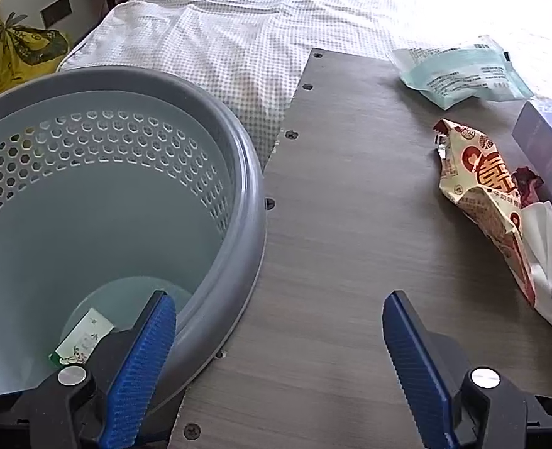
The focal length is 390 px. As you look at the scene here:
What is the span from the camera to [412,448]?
0.457ft

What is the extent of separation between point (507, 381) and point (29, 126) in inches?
13.45

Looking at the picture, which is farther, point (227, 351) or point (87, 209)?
point (87, 209)

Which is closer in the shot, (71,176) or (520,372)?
(520,372)

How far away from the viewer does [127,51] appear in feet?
1.58

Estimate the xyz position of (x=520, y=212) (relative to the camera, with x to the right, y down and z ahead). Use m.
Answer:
(0.131, -0.006, 0.179)

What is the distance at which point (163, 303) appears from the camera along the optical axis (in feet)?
0.36

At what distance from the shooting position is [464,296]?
181 mm

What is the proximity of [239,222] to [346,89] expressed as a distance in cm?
15.7

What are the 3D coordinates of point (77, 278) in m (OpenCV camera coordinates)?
(-0.218, 0.061, 0.384)

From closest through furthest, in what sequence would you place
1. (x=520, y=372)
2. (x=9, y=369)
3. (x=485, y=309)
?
(x=520, y=372) < (x=485, y=309) < (x=9, y=369)

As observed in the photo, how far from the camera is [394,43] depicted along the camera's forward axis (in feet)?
1.62

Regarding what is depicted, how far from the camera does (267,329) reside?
0.17m

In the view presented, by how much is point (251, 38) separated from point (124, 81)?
282mm

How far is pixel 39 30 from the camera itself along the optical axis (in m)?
0.96

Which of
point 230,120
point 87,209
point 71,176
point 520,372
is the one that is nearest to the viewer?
point 520,372

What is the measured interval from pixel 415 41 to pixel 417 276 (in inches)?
17.85

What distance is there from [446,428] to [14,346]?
1.197 feet

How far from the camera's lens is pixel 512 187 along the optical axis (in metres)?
0.19

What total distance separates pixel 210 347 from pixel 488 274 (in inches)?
5.83

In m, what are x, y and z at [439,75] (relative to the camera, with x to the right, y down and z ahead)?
(0.124, -0.112, 0.259)

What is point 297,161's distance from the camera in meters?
0.23
